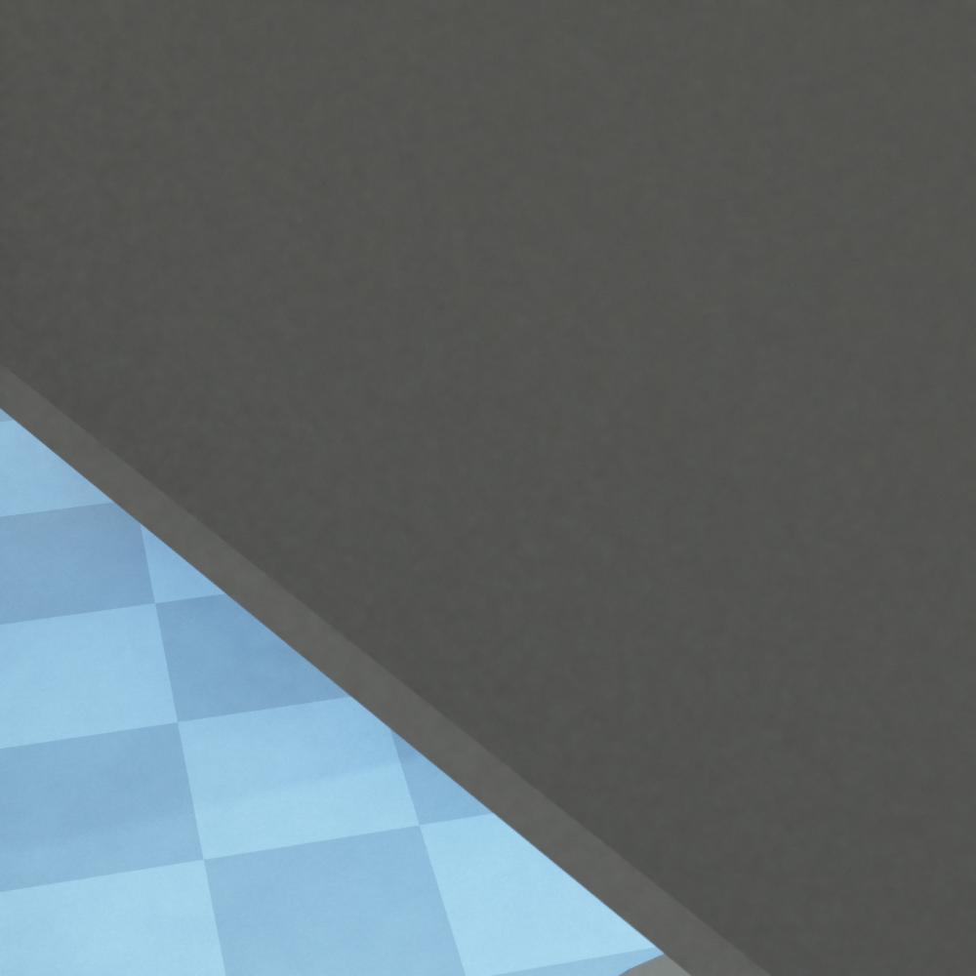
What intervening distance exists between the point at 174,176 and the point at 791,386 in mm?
118

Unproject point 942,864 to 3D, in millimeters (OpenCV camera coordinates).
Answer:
(47, 39, 239)

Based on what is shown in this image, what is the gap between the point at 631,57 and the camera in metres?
0.232

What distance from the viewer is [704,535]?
0.251 m

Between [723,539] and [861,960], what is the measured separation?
50mm

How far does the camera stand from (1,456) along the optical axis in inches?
23.08

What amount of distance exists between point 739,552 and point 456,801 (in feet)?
0.784

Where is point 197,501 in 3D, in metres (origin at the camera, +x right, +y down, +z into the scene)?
(-0.044, 0.002, 0.349)

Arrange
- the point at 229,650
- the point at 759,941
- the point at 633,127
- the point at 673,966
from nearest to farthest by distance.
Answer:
1. the point at 633,127
2. the point at 759,941
3. the point at 673,966
4. the point at 229,650

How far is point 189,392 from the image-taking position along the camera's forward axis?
1.107 feet

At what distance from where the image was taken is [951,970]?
0.802 feet

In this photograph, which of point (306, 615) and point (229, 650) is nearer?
point (306, 615)

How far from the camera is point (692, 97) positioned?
0.744 feet

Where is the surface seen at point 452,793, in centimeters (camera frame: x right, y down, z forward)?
(-0.7, 6.4, 47.9)

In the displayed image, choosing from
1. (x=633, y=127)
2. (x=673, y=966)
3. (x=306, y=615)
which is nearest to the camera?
(x=633, y=127)

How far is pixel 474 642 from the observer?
0.298m

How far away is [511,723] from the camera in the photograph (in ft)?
0.979

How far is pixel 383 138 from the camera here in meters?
0.273

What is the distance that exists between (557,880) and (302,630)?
0.455 feet

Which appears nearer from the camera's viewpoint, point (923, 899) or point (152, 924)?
point (923, 899)

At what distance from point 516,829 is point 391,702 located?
0.028 meters

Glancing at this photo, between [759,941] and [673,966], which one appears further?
[673,966]

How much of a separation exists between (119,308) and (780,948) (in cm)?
14.3
